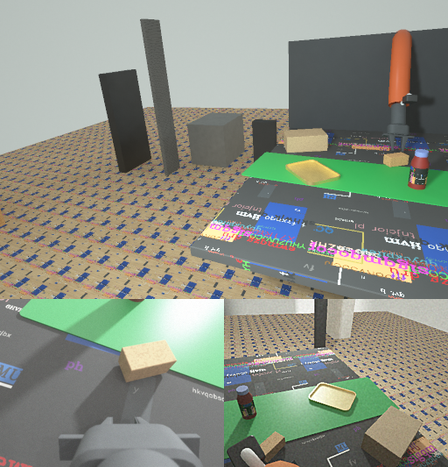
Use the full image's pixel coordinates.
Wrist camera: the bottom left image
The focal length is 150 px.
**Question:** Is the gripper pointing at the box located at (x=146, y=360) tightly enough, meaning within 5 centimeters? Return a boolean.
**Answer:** False

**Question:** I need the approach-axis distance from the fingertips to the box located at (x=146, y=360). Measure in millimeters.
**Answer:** 24 millimeters ahead.

